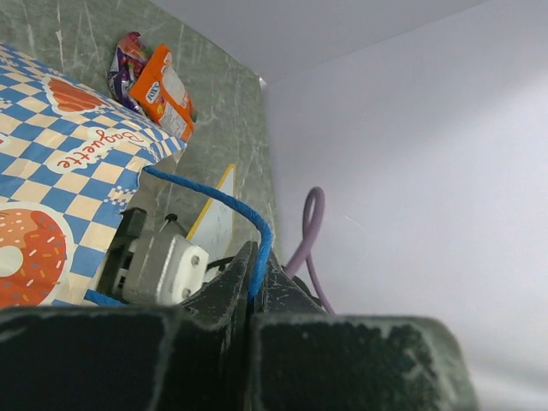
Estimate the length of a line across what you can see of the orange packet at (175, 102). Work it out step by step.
Real size ≈ 14.0 cm
Edges: (144, 66), (193, 122)
Size in the image = √((193 − 144)² + (122 − 66)²) = 74 px
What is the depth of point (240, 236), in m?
0.80
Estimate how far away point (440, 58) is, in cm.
82.1
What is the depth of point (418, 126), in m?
0.84
